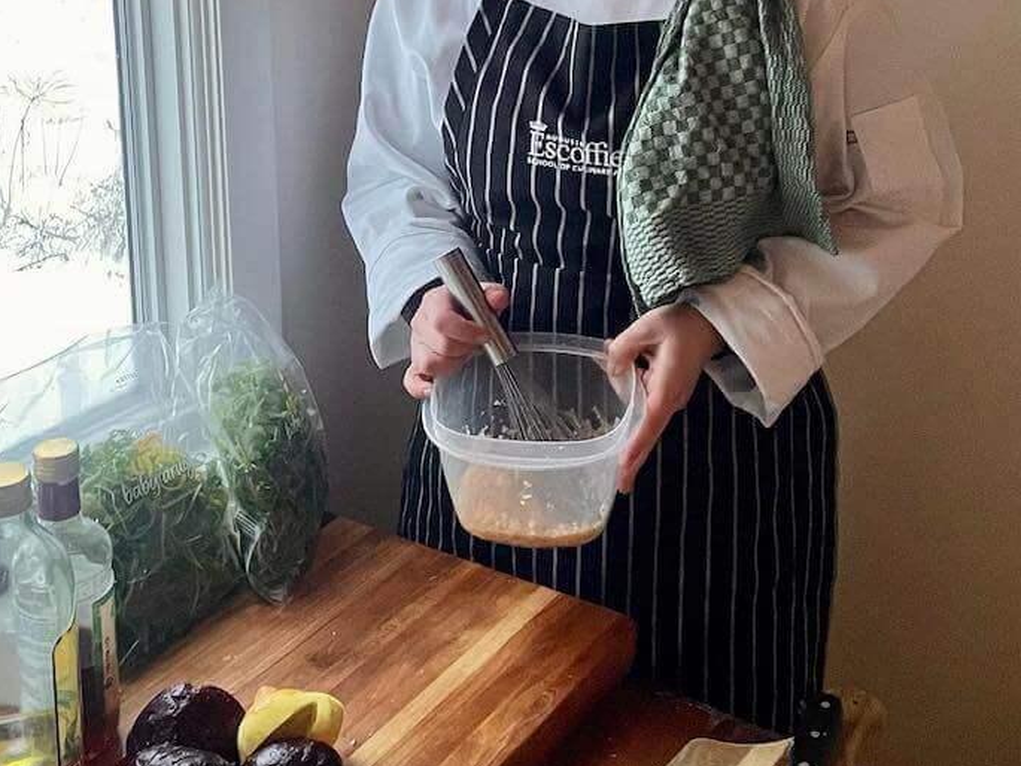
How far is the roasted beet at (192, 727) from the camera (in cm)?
86.8
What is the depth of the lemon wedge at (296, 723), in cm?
86.9
